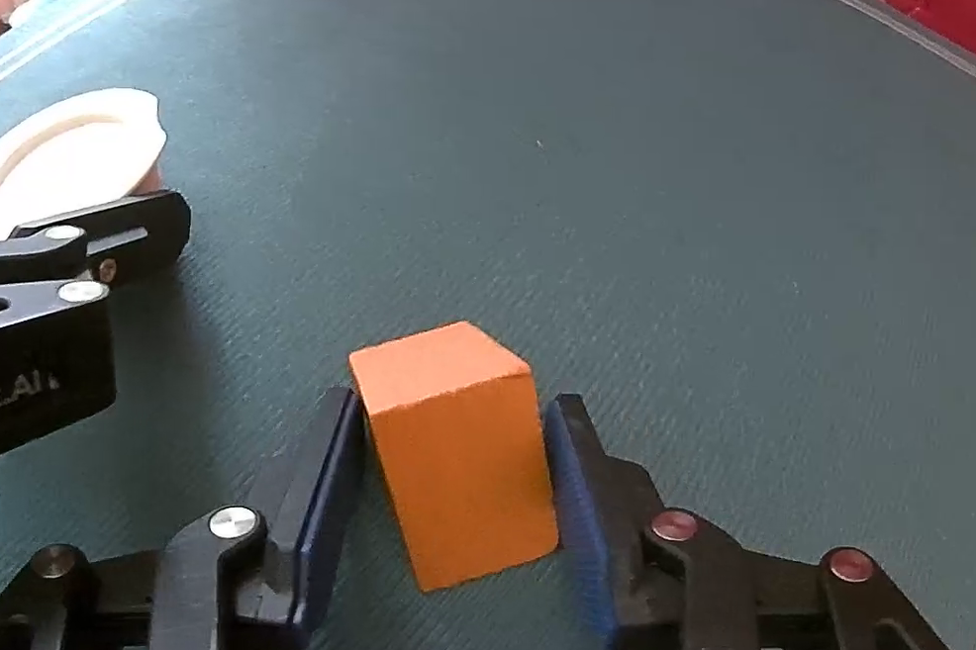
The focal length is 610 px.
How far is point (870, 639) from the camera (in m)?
0.049
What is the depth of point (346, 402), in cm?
11.0
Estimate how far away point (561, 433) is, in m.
0.106
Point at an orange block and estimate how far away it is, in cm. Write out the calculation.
Pixel: (450, 402)
Endpoints: (384, 474), (540, 426)
Size in the image = sqrt((540 - 384)^2 + (474 - 426)^2) = 163 px
Real size: about 3.0 cm
Distance = focal length * real size / size in the image = 610 * 3.0 / 163 = 11.2 cm
